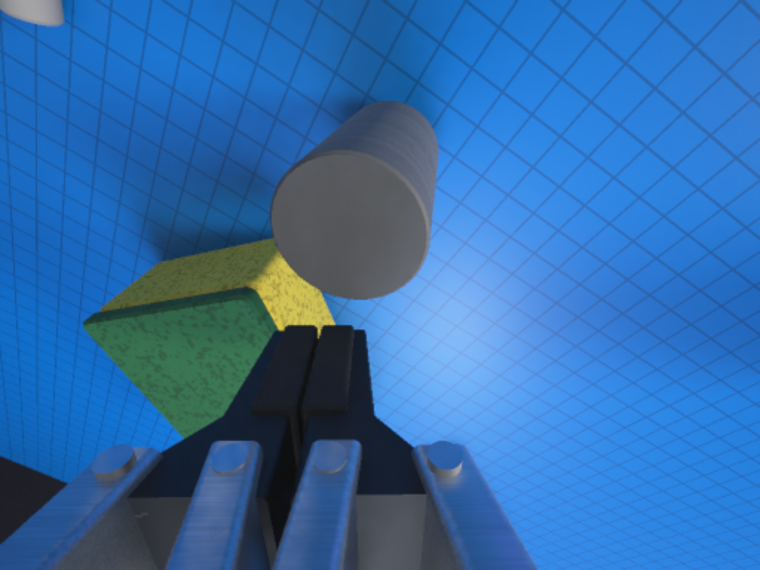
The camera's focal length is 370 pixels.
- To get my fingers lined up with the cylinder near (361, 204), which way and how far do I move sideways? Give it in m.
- 0.010 m right
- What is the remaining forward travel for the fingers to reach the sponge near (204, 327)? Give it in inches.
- 1.0 in
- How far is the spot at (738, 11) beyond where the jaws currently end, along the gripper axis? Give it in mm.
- 29 mm
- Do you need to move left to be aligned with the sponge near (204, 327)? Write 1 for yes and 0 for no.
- 1
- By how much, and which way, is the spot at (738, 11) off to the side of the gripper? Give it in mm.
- 94 mm right
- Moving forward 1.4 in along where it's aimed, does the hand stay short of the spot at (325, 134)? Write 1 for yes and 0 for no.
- 1
